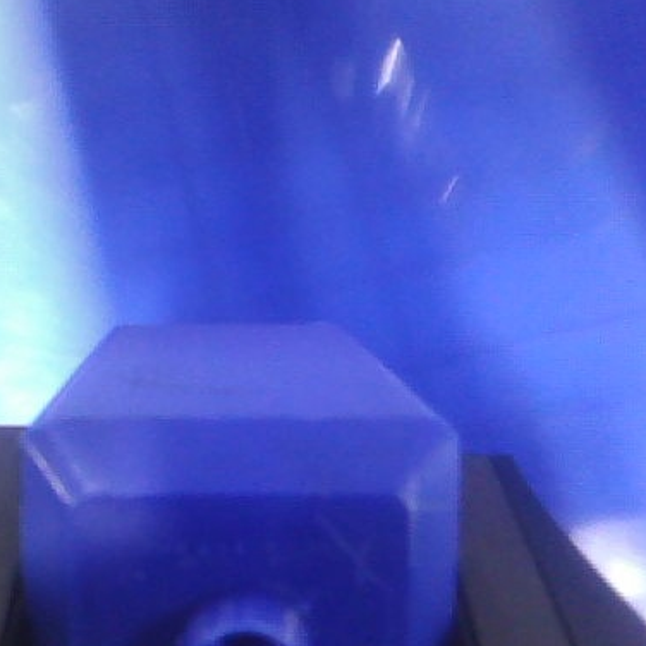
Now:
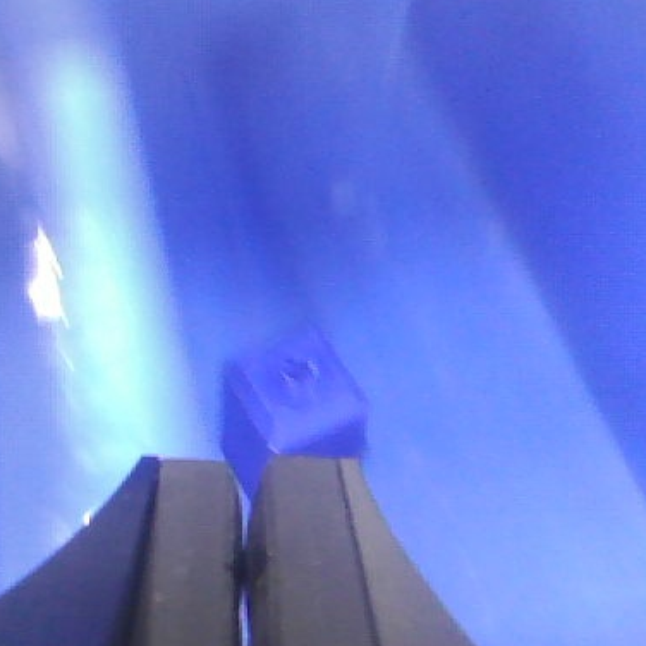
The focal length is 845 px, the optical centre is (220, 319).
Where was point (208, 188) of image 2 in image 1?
[126, 1]
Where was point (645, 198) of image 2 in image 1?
out of view
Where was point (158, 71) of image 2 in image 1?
out of view
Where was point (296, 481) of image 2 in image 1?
moved
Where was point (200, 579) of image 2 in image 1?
moved
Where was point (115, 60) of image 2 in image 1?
out of view
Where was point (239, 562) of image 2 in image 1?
on the gripper
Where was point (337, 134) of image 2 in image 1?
out of view
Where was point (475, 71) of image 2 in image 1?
out of view
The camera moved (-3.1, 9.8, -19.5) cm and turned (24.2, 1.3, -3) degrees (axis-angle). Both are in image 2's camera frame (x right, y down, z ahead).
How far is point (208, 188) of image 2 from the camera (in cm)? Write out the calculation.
In image 1: (126, 1)
Lens distortion: small
Corrected for the turn = (126, 1) rotated by (-24.2, -1.3, 3) degrees = (120, 367)
Shift in y = 367 - 188 = 179 px
Pixels from centre = 367 - 319 = 48 px
Depth = (focal length × move down - pixels from centre × move ahead) / shift = (845 × 9.8 - 48 × (-19.5)) / 179 = (8281 - (-936)) / 179 = 9217 / 179 = 51.5 cm
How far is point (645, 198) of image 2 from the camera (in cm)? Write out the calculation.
In image 1: out of view, so can't triangulate
Estimated depth ≈ 36.2 cm
